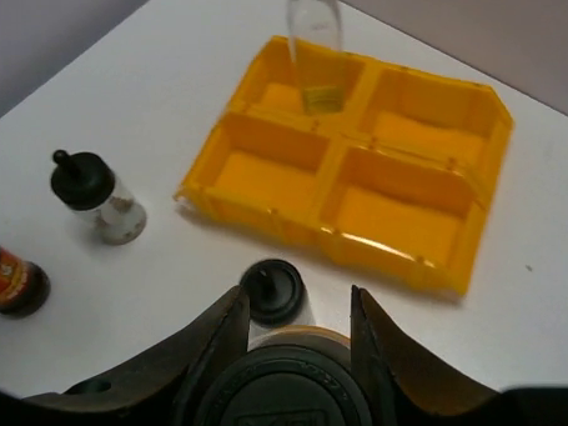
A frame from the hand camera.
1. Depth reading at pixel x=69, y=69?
I'd estimate 78.1 cm.
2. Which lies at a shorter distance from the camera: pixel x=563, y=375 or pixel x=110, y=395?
Pixel x=110, y=395 is nearer.
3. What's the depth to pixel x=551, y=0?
I'd estimate 53.1 cm.
